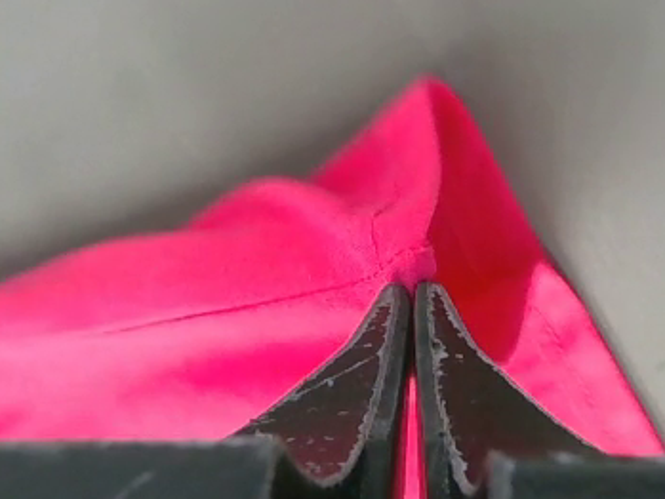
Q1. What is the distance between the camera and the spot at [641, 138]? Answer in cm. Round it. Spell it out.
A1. Nineteen centimetres

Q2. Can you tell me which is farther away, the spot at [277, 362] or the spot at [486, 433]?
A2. The spot at [277, 362]

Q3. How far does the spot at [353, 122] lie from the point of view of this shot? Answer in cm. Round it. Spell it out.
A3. Twenty-two centimetres

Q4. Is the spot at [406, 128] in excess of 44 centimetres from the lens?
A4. No

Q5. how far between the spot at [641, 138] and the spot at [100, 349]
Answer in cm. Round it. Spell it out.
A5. Nineteen centimetres

